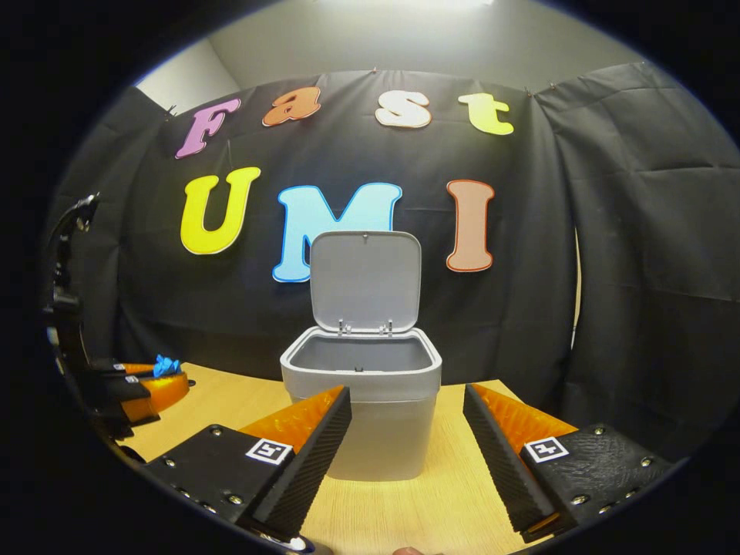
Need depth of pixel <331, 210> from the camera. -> It's about 24.2 inches away.
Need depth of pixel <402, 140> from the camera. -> It's about 24.3 inches away.
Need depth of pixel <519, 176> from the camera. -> It's about 24.1 inches away.
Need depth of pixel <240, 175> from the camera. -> It's about 24.0 inches away.
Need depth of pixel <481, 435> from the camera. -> It's about 3.6 inches away.
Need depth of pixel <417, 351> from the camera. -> It's about 15.7 inches away.
